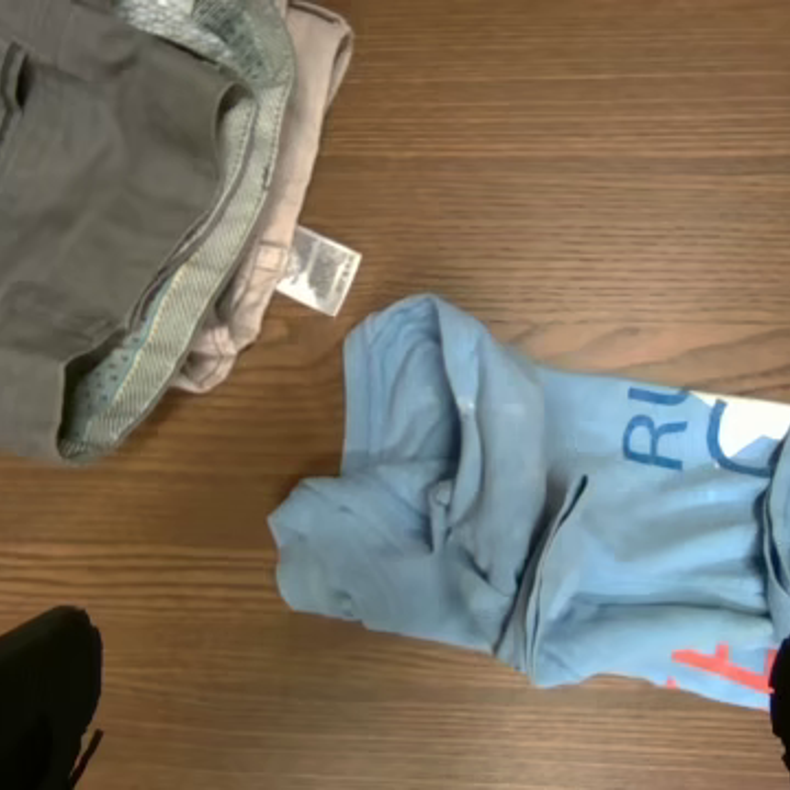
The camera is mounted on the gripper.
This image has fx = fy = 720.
Does the small white tag stretch wider than 0.022 m?
Yes

I want the one farther from the camera, the blue fabric @ (543, 527) or the small white tag. Answer in a sentence.
Of the blue fabric @ (543, 527) and the small white tag, the camera is farther from the small white tag.

Estimate how far the blue fabric @ (543, 527) lies from the small white tag @ (323, 264) in the physical scene. In m, please. Answer in a sentence.
The 3D distance between the small white tag @ (323, 264) and the blue fabric @ (543, 527) comes to 0.178 m.

